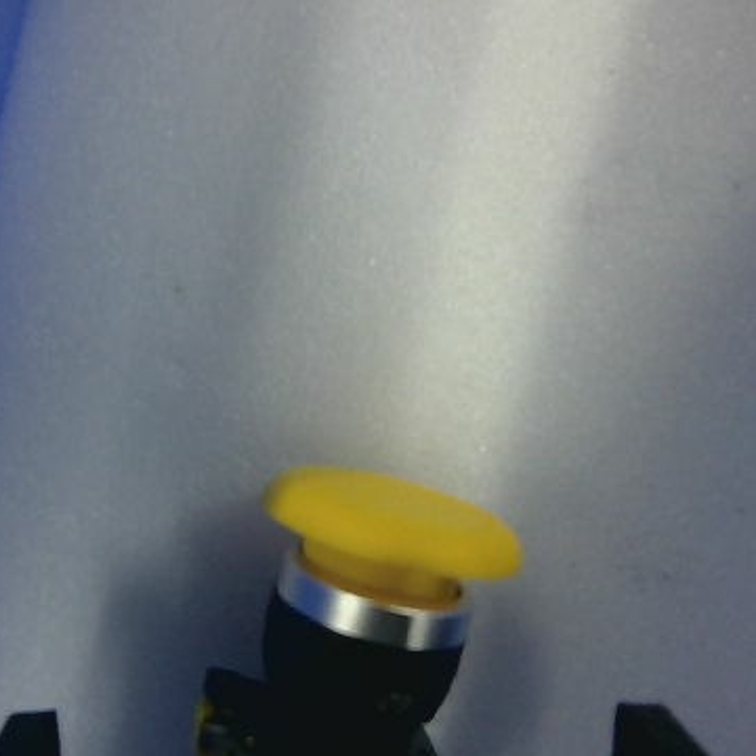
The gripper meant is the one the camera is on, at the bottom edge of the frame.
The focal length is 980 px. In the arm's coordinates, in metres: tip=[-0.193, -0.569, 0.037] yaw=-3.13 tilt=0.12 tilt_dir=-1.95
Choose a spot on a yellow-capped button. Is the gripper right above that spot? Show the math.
Yellow-capped button: pixel (385, 538)
Spot straight below the gripper: (332, 738)
Error right in the picture ≈ 0.008 m
Error up in the picture ≈ 0.034 m
Picture right, in the arm's axes = (cos(yaw), sin(yaw)) = (cos(-3.13), sin(-3.13)) = (-1.000, -0.012)
Picture up, in the arm's axes = (-sin(yaw), cos(yaw)) = (0.012, -1.000)
Move = error right × picture right + error up × picture up = 0.008 × (-1.000, -0.012) + 0.034 × (0.012, -1.000) = (-0.008, -0.034) m
Goal = tip + move = (-0.193, -0.569) + (-0.008, -0.034) = (-0.201, -0.603) m
Distance to move = √((-0.008)² + (-0.034)²) = 0.035 m
Lined up (within 0.02 m)? 0.035 ≥ 0.02, so no
